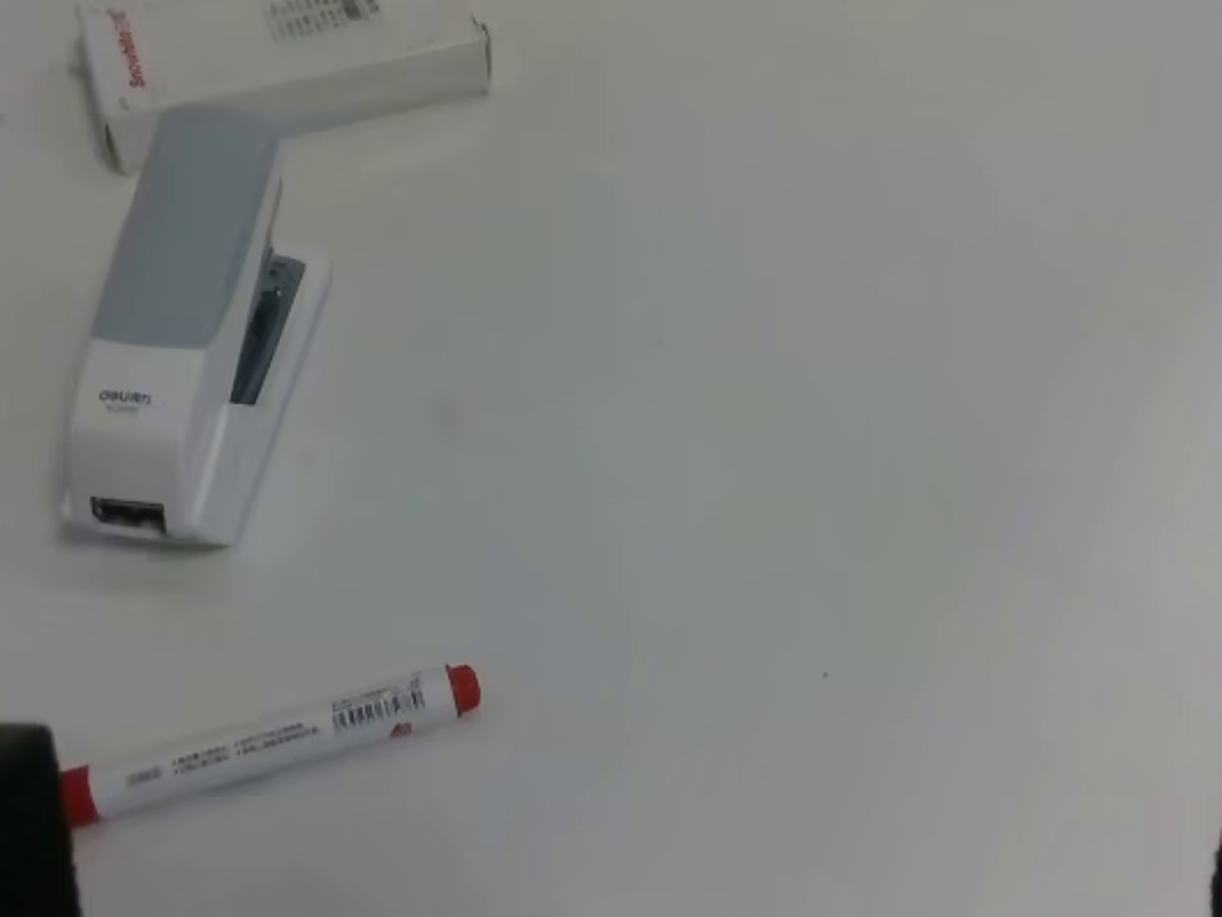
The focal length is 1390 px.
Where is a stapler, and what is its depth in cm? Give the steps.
Pixel: (204, 319)
Endpoints: (140, 537), (265, 123)
Size in pixels = √((265 - 140)² + (537 - 123)²) = 432 px
Physical size ≈ 13.8 cm
Depth = focal length · physical size / size in pixels = 1390 · 13.8 / 432 = 44.4 cm
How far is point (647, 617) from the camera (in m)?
0.437
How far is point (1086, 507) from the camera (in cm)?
46.4
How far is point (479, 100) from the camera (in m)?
0.589
